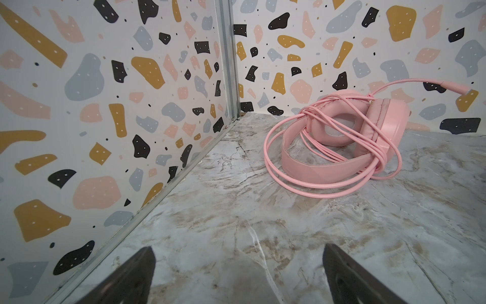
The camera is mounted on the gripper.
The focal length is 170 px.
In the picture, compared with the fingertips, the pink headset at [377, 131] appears higher.
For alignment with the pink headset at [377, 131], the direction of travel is right.
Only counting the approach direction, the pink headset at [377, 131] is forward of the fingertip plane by 16.8cm.
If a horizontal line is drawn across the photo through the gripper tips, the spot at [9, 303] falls below it.
